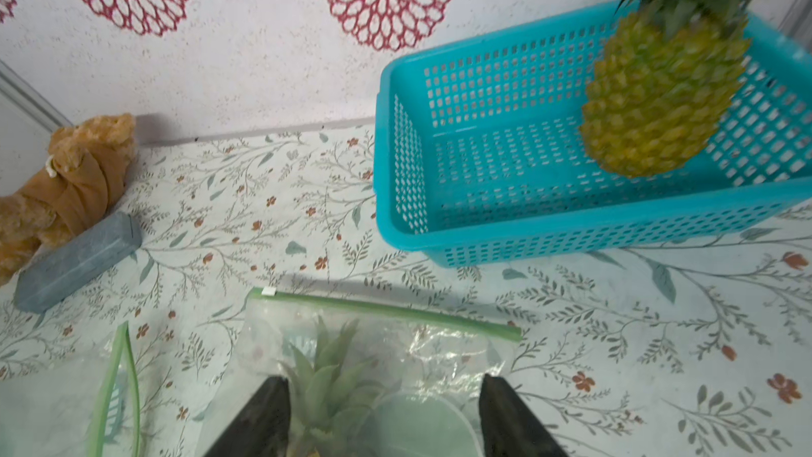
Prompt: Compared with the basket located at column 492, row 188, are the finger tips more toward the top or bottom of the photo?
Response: Bottom

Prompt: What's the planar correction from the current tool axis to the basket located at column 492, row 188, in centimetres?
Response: Right by 12.4 centimetres and down by 7.7 centimetres

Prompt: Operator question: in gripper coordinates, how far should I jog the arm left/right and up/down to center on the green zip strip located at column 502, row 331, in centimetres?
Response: Right by 9.8 centimetres and down by 13.2 centimetres

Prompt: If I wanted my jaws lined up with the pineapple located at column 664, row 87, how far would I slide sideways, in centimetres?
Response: Right by 22.7 centimetres

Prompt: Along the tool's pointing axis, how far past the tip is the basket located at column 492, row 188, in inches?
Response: 12.1 inches

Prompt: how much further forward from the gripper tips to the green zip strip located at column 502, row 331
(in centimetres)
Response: 15.2 centimetres

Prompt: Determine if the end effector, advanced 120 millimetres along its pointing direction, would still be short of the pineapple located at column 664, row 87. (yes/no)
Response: Yes

